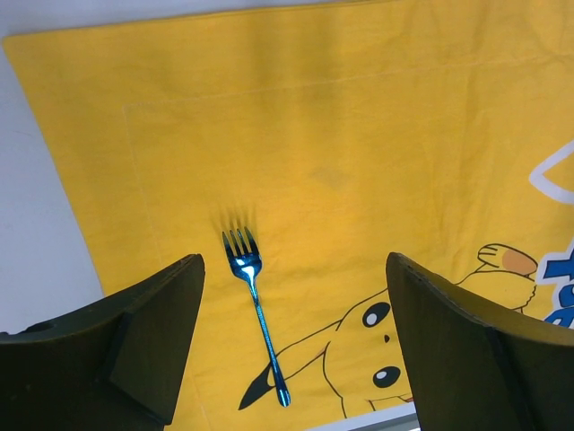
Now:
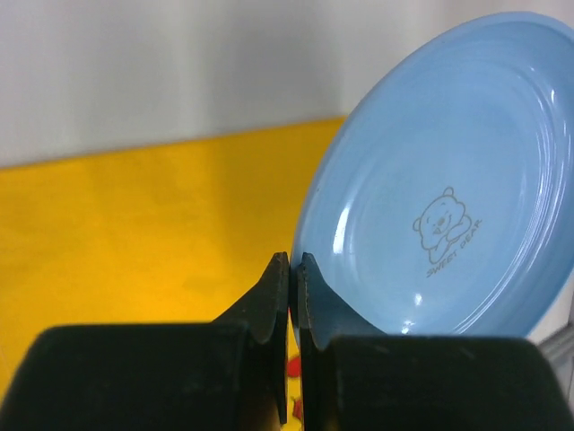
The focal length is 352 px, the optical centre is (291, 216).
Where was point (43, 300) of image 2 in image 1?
[192, 170]
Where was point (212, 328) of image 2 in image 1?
on the gripper
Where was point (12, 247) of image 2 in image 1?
[170, 111]
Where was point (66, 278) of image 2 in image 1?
[214, 152]
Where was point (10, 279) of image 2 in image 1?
[167, 144]
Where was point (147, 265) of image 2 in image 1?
[288, 152]
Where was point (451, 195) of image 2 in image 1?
out of view
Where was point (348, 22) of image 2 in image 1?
out of view
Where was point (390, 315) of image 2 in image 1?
out of view
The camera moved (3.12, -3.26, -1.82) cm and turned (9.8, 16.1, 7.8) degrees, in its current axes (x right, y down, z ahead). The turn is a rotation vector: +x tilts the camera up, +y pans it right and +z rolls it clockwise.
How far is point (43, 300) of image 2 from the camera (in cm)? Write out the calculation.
In image 1: (192, 170)
Lens distortion: small
Corrected for the turn = (192, 170) rotated by (-9.8, -16.1, -7.8) degrees = (72, 252)
Parallax in y = 252 - 300 = -48 px
Pixels from centre = 252 - 216 = 36 px
Depth = (focal length * move down - pixels from centre * move ahead) / parallax = (352 * (-3.26) - 36 * (-1.82)) / (-48) = (-1147.52 - (-65.52)) / (-48) = -1082 / (-48) = 22.5 cm
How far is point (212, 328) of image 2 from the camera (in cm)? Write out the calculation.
In image 1: it moves with the camera, so can't triangulate
Depth ~ 3.4 cm
